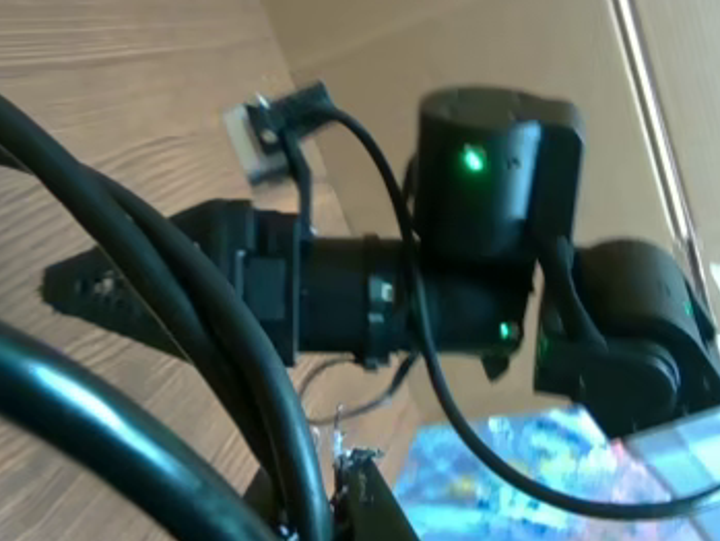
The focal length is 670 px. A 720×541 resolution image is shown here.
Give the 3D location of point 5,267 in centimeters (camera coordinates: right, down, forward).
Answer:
(-25.0, -0.2, 45.9)

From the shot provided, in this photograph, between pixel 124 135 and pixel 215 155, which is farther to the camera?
pixel 215 155

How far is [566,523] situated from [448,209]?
990mm

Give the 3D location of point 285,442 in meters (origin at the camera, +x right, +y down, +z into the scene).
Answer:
(-0.009, 0.020, 0.079)

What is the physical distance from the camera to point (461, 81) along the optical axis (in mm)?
889

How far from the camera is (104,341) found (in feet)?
1.73

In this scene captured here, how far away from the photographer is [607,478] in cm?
105.2

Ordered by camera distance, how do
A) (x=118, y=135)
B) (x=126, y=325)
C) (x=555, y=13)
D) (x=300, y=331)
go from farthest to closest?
1. (x=555, y=13)
2. (x=118, y=135)
3. (x=300, y=331)
4. (x=126, y=325)

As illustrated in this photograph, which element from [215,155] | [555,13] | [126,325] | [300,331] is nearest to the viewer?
[126,325]

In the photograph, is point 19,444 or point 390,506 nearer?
point 390,506

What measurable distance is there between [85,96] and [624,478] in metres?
0.92

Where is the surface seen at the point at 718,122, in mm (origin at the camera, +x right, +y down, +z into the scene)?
(433, -179, 821)

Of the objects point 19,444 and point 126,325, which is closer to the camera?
point 126,325

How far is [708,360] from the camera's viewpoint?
286 mm

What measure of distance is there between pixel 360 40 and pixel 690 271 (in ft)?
1.76

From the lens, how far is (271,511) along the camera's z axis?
74 millimetres

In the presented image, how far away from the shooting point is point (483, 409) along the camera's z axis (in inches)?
41.89

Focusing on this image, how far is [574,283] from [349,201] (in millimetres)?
714

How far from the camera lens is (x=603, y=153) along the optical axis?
872 millimetres

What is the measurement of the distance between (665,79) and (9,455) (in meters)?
0.80

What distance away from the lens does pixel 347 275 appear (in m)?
0.30

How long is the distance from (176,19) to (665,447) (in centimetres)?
64.3

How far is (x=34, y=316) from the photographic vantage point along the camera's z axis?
0.47 m
